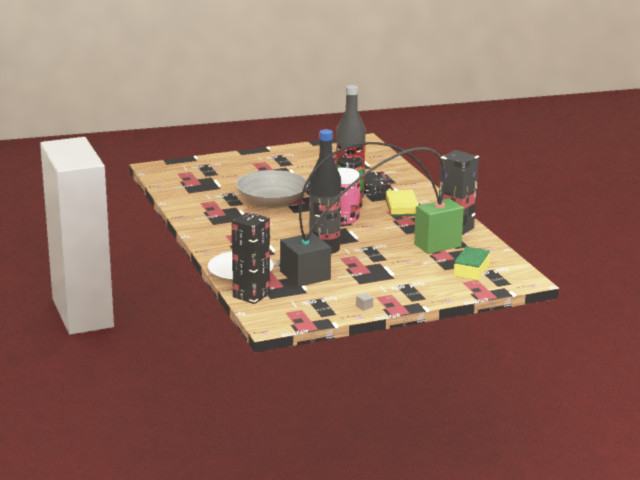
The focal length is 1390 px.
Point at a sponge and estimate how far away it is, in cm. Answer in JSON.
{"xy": [471, 263], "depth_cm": 322.6}
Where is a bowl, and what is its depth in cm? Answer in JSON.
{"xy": [271, 187], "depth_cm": 369.7}
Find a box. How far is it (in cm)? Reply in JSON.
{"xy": [461, 184], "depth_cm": 339.6}
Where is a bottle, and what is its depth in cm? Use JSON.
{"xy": [325, 195], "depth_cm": 328.6}
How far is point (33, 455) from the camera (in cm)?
405.8
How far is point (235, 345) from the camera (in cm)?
466.8
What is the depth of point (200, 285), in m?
5.073
